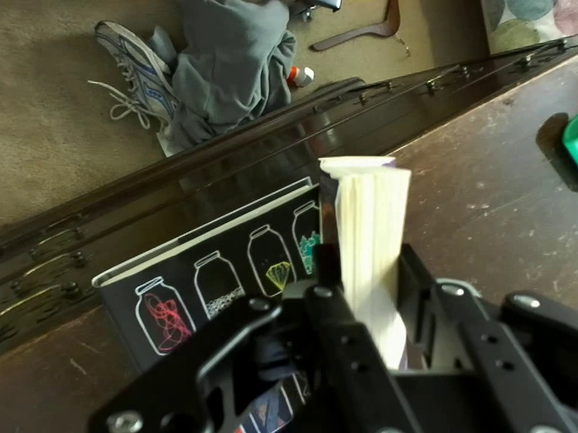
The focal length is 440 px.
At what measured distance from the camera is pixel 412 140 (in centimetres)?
34.1

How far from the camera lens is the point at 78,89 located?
37.10 inches

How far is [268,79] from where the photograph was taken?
3.097 feet

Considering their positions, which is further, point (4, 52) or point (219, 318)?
point (4, 52)

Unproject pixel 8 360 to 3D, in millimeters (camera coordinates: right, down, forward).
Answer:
(-154, 79, 241)

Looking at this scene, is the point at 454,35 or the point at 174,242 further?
the point at 454,35

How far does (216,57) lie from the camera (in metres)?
0.897

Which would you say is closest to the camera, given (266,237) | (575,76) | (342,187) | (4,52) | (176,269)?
(342,187)

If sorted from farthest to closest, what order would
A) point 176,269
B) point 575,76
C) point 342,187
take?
point 575,76, point 176,269, point 342,187

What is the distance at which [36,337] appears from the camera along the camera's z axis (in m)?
0.246

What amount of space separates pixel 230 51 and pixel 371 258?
825 mm

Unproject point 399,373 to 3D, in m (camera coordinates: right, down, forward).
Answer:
(0.024, 0.035, 0.097)

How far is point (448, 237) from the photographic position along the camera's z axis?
364 millimetres

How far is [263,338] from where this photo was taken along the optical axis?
4.43 inches

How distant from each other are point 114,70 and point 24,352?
0.851 m

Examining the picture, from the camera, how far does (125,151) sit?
993 mm

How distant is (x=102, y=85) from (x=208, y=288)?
85.6 cm

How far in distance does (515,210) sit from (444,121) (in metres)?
0.113

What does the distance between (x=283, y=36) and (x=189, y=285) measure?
0.827 meters

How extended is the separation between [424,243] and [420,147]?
2.99 inches

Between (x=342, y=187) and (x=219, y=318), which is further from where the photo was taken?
(x=342, y=187)

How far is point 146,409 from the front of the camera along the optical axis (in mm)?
84

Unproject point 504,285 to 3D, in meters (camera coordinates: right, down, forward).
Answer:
(0.196, 0.063, 0.403)
